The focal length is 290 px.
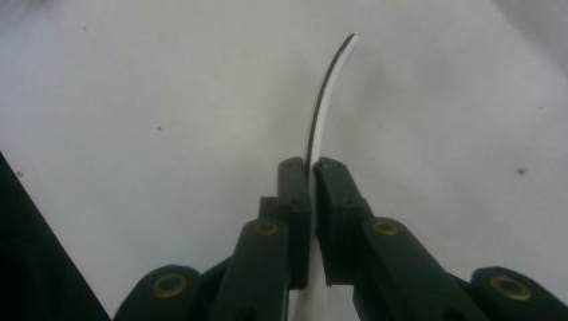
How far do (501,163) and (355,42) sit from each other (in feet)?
0.298

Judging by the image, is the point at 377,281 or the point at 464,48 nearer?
the point at 377,281

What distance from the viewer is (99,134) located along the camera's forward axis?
0.140 m

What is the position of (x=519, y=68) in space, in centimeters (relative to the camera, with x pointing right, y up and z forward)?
(11.4, 4.5, 14.0)

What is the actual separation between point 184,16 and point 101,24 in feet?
0.137

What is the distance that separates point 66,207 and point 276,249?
0.128 meters

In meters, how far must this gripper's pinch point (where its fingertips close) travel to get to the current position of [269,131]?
0.037

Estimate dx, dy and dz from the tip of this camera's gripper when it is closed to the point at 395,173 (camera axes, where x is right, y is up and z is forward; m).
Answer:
(0.044, 0.001, 0.025)

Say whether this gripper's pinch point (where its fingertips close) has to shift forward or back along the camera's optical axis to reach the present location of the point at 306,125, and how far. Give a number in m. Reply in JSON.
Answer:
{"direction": "forward", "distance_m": 0.027}

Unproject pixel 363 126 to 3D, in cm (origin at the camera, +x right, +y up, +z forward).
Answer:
(3.8, 1.6, 13.9)

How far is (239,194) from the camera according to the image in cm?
13.7

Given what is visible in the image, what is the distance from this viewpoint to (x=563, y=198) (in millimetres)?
136

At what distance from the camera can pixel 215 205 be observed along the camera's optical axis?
0.451 ft

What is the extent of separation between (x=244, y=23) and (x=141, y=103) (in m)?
0.064

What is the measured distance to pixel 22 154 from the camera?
0.139 metres

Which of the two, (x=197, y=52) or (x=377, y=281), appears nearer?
(x=377, y=281)

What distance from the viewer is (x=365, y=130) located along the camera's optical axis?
0.139 meters

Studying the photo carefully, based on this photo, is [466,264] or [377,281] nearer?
[377,281]

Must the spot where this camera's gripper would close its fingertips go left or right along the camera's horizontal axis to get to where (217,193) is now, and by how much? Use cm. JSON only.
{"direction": "left", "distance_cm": 4.0}

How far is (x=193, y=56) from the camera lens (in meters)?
0.142

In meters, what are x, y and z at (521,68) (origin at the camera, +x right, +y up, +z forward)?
(0.115, 0.045, 0.140)

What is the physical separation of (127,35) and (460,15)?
16.4 cm

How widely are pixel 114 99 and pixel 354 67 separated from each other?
11.8 cm

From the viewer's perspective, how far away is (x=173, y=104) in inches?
5.53

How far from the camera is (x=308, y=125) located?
0.457 feet
